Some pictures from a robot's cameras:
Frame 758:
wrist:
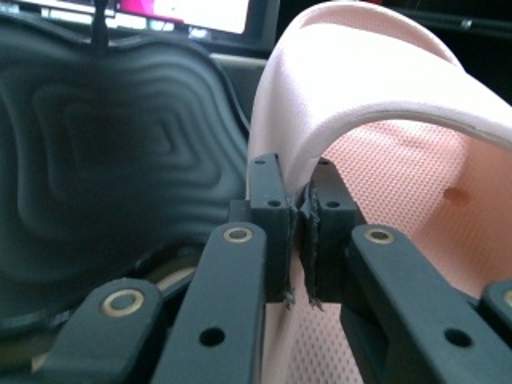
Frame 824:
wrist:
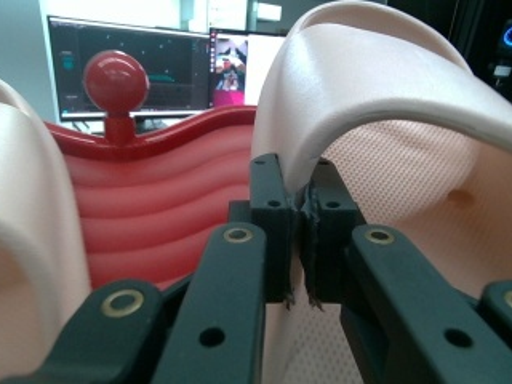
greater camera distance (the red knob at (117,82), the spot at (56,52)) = the spot at (56,52)
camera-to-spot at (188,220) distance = 19 centimeters
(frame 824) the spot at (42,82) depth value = 144 centimeters
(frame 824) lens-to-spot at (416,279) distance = 6 centimeters
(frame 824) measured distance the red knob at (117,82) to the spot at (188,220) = 8 centimeters
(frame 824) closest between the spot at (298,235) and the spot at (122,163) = the spot at (298,235)
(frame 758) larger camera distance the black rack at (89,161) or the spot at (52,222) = the black rack at (89,161)
